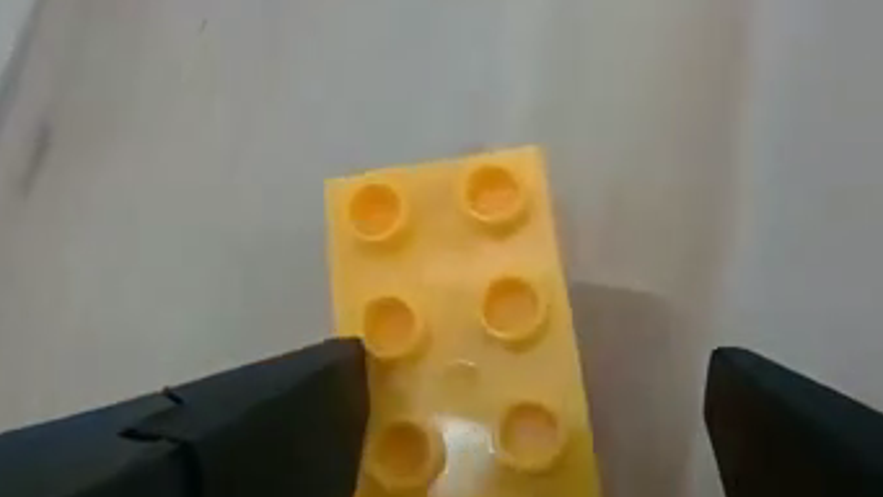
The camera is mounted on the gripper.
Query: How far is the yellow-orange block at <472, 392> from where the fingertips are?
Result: 9 millimetres
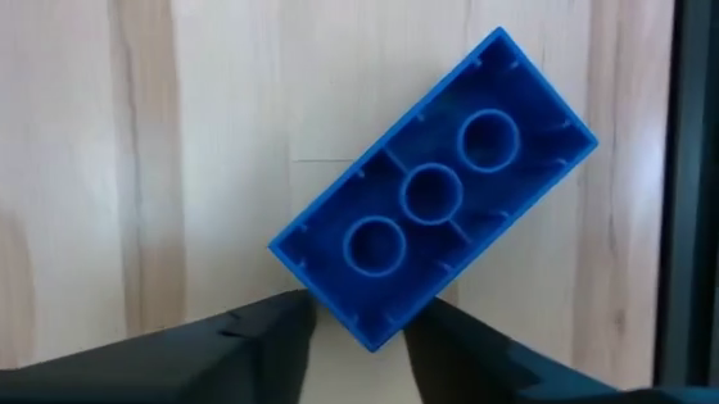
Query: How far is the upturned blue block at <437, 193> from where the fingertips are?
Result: 43 millimetres
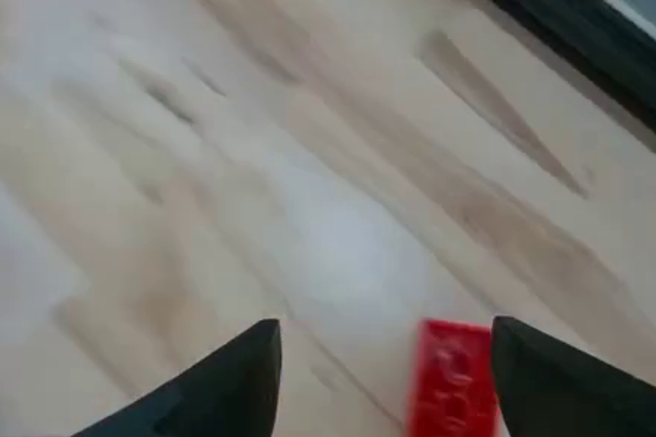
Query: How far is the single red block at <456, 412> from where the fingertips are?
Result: 86 millimetres
